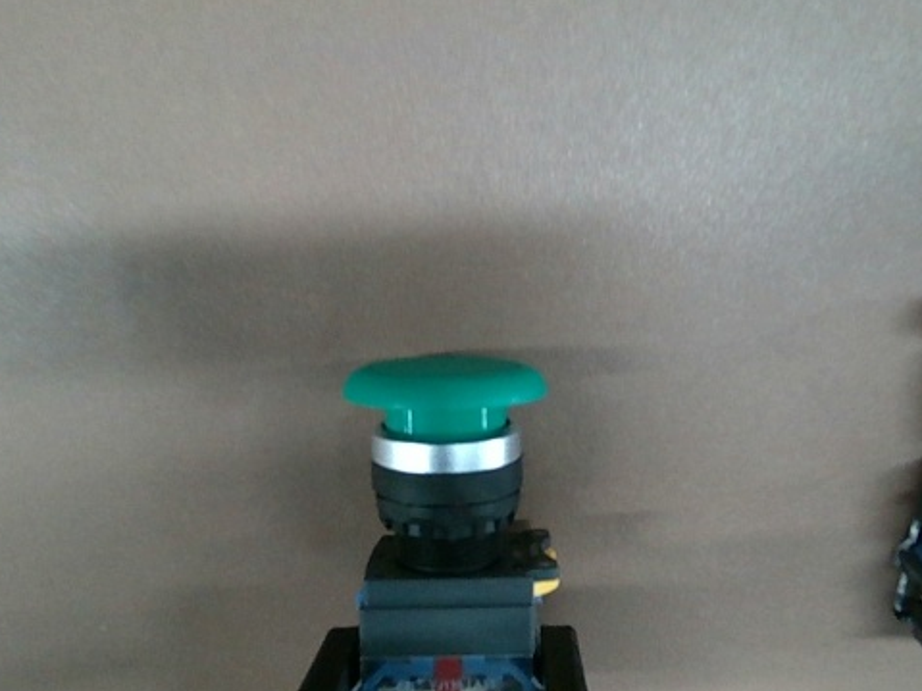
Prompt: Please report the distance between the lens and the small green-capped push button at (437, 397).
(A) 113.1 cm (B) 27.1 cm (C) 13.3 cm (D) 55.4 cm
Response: C

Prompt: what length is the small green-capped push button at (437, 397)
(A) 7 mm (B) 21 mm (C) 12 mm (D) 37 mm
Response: D

